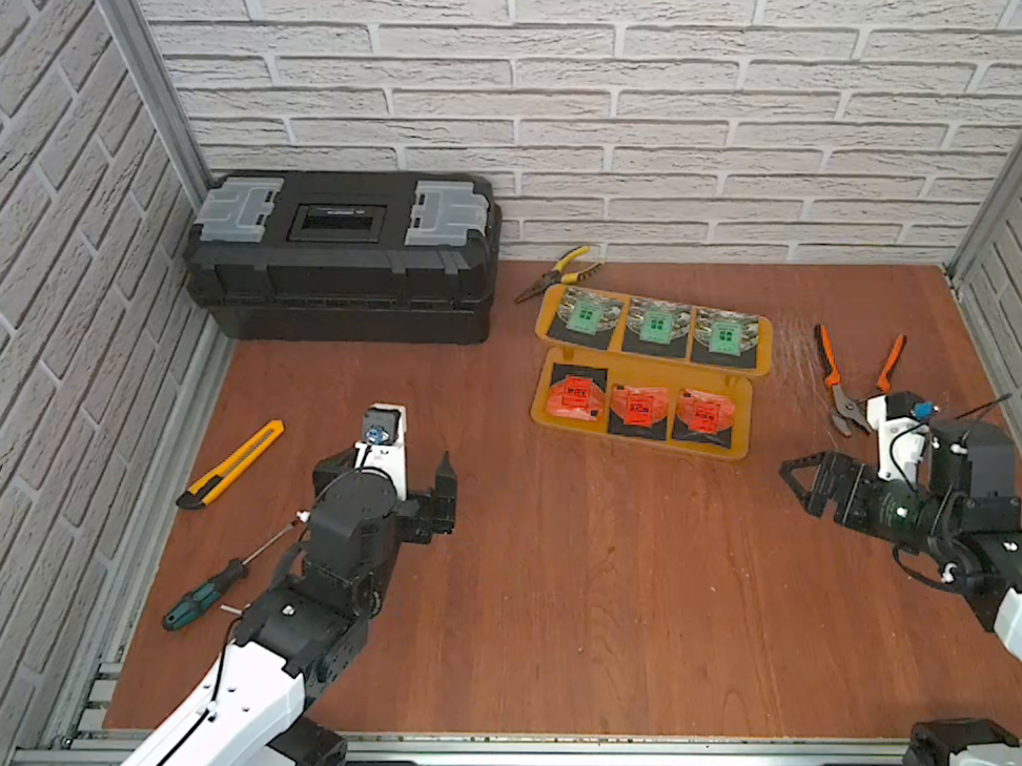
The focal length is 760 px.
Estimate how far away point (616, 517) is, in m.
0.956
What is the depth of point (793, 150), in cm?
110.8
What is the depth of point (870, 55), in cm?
98.9
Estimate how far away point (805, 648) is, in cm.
86.0
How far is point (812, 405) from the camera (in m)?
1.066
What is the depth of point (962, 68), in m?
1.008
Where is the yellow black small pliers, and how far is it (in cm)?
(566, 270), 121.9 cm
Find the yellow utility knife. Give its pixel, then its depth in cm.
(251, 453), 99.7 cm
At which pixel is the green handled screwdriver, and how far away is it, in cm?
(210, 589), 86.9 cm
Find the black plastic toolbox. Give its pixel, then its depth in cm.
(367, 256), 100.9 cm
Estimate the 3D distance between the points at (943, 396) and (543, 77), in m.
0.713
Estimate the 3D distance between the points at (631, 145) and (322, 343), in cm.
53.9
